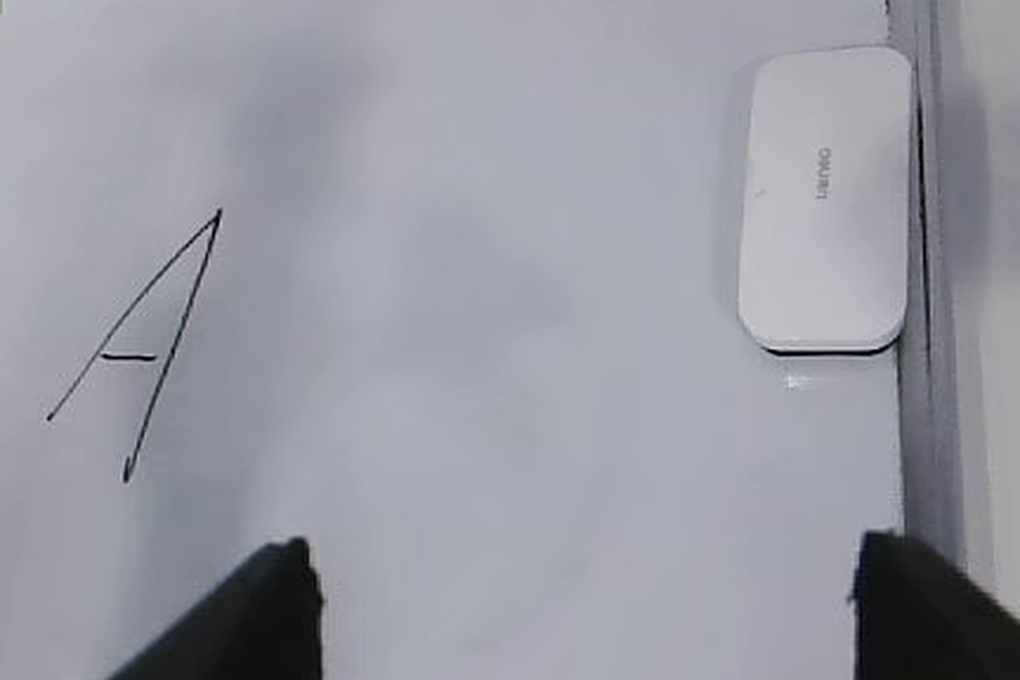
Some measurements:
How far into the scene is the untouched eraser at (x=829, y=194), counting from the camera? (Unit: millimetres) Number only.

441

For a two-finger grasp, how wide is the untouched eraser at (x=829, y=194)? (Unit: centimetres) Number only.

6.3

